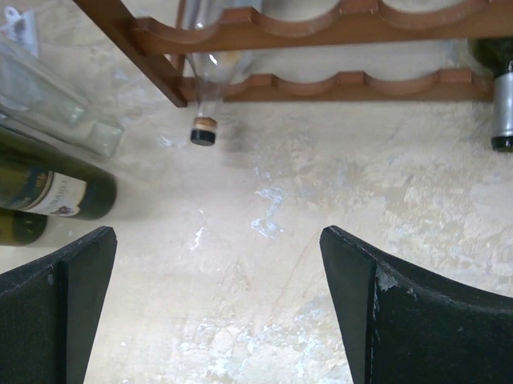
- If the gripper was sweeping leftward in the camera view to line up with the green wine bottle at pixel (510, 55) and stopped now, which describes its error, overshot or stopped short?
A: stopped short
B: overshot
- B: overshot
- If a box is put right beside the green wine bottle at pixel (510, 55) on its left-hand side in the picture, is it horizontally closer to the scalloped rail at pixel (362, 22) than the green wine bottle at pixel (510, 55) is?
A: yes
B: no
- A: yes
